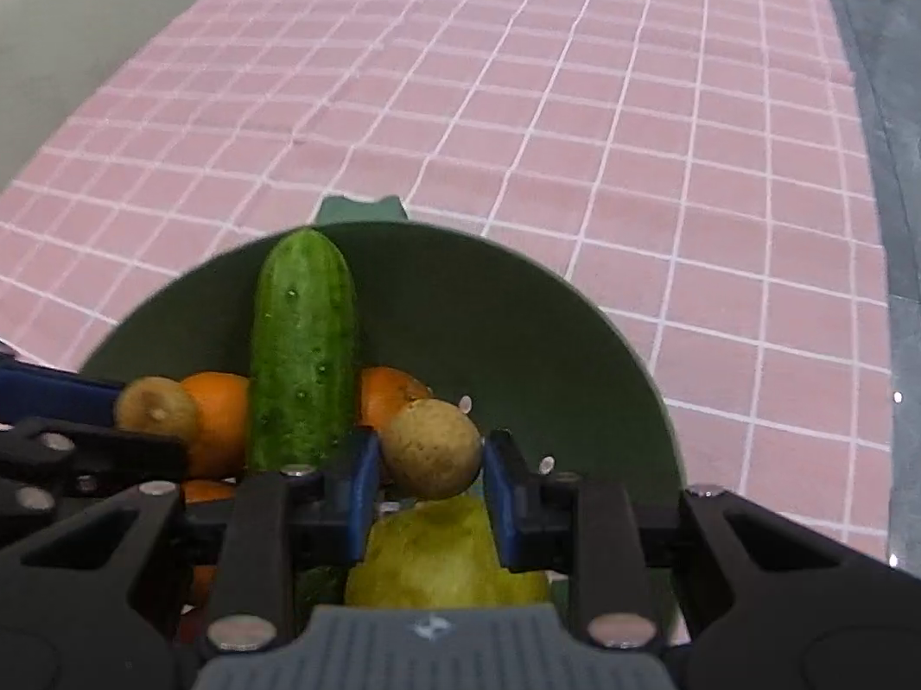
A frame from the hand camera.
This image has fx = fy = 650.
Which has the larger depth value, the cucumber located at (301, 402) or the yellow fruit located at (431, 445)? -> cucumber
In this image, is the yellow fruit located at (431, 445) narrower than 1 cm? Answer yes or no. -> No.
